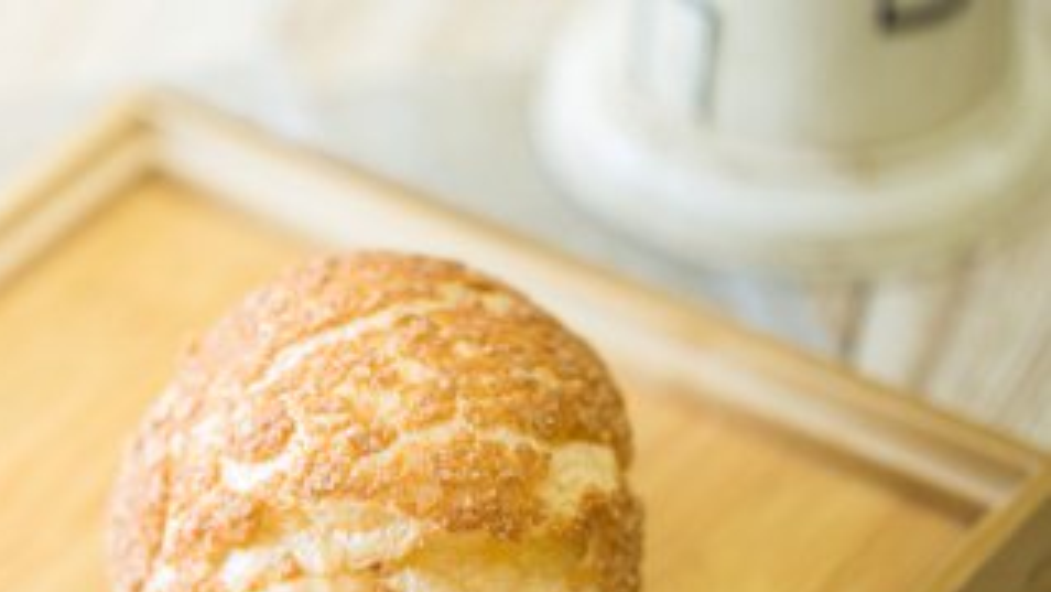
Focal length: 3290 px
the golden brown pastry at (381, 517) camera range (centimeters) = 48.1
